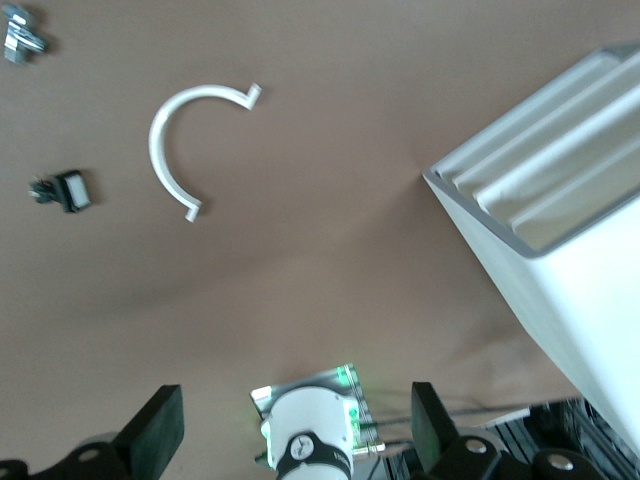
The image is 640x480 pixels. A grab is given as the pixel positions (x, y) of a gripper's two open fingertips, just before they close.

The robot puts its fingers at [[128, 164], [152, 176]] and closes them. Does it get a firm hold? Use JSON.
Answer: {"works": false, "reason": "misses"}

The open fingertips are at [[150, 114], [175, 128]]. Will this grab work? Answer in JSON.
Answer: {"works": true}

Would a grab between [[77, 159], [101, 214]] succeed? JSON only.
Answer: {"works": false, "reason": "slips"}

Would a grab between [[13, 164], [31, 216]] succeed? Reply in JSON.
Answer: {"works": false, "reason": "misses"}

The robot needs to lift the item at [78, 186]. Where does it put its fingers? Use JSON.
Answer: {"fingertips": [[25, 177], [98, 198]]}

